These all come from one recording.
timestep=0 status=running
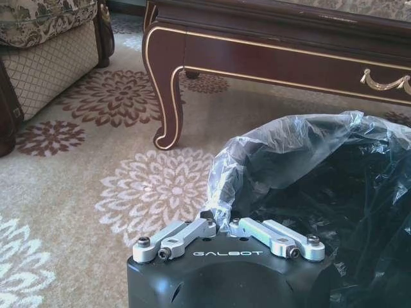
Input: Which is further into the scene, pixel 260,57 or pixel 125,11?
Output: Pixel 125,11
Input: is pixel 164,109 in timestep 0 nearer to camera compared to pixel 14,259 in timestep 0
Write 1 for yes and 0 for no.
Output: 0
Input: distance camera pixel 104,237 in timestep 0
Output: 0.623 meters
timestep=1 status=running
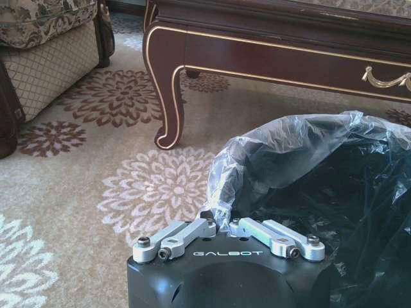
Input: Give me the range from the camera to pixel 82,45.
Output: 1.128 meters
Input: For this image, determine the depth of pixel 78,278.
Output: 0.542 meters
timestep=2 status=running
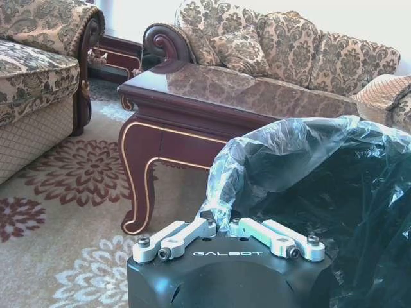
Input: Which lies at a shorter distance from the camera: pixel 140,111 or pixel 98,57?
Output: Pixel 140,111
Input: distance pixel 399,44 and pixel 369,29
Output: 0.347 meters
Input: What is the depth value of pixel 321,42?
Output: 2.249 meters
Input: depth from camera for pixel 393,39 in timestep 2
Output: 2.468 meters
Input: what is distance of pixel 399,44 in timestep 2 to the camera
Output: 2.484 meters
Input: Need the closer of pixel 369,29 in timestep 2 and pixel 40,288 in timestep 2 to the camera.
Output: Pixel 40,288 in timestep 2
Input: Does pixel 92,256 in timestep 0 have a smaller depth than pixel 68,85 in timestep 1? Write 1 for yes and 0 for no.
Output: 1
